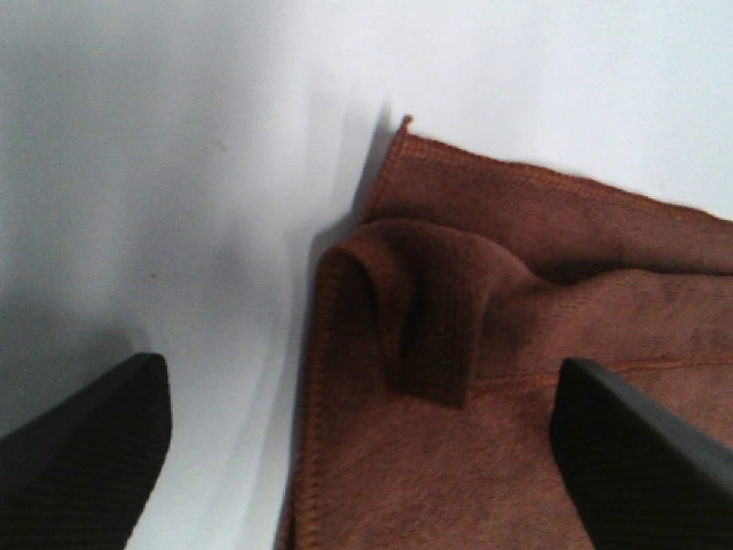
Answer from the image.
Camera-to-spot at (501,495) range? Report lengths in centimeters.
18.5 centimetres
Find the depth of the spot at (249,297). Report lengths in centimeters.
13.3 centimetres
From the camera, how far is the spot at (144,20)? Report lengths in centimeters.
11.3 centimetres
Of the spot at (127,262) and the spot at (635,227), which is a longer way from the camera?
The spot at (635,227)
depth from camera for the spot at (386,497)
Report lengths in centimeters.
15.7 centimetres
